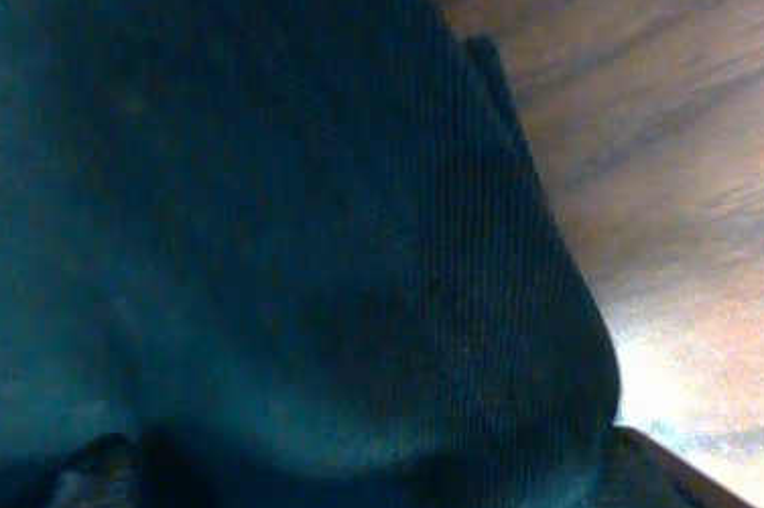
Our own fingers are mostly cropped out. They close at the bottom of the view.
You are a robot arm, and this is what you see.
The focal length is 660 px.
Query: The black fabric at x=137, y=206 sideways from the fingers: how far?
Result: Probably 3.4 cm left.
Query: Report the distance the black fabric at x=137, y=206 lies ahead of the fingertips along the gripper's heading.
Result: Approximately 2.0 cm.
